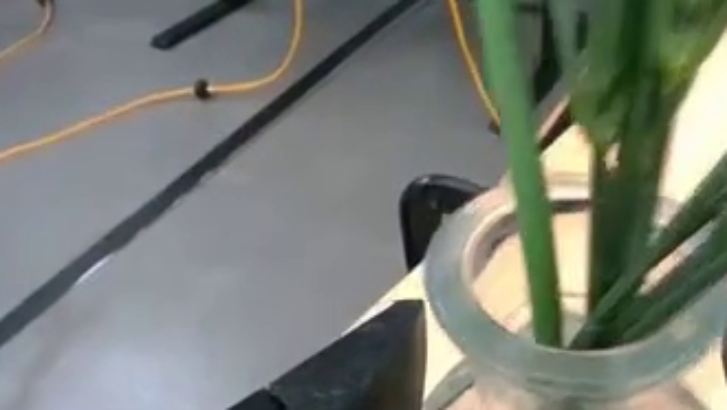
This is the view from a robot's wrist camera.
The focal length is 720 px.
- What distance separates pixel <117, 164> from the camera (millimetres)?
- 2253 millimetres or so.
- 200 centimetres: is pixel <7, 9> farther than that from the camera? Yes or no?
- Yes.
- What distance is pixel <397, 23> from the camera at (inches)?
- Roughly 109.1 inches.
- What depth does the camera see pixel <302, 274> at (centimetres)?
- Maybe 176.9 centimetres.
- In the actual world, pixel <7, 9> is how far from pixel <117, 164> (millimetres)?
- That's roughly 1426 millimetres.
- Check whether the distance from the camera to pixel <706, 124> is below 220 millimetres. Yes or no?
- No.
